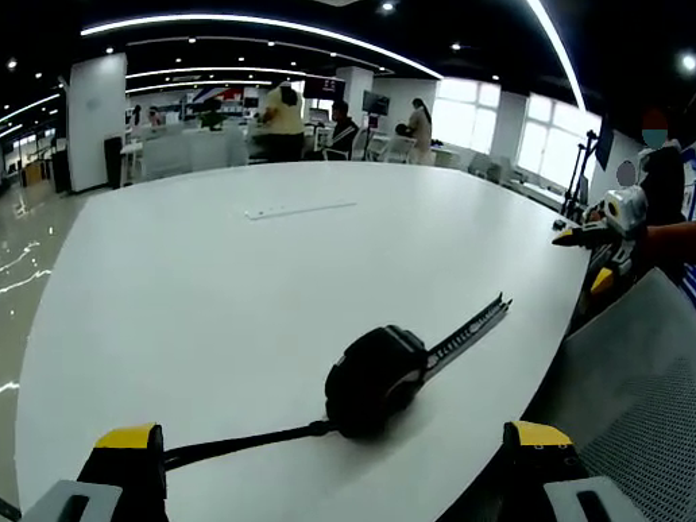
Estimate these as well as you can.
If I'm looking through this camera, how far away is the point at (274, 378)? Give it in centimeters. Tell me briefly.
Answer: 24.8 centimeters, roughly.
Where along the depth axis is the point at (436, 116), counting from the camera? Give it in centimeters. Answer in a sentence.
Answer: It's about 641.5 centimeters away.
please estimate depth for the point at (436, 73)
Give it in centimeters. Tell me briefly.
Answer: Roughly 562.9 centimeters from the viewpoint.
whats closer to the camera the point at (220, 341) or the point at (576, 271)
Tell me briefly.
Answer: The point at (220, 341).
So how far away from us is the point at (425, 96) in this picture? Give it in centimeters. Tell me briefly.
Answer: 629.1 centimeters or so.
